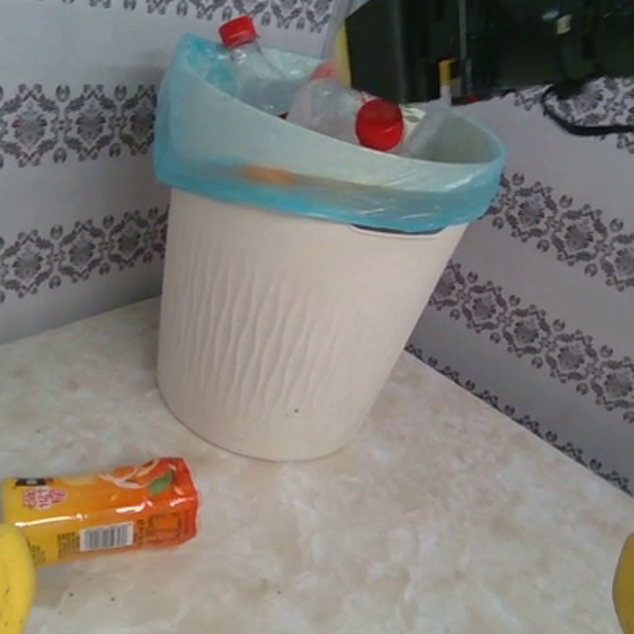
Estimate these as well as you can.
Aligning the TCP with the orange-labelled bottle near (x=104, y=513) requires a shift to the left.
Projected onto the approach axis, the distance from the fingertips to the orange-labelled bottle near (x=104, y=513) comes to 24 cm.
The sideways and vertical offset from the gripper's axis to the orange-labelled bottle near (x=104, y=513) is 14 cm to the left and 21 cm down.
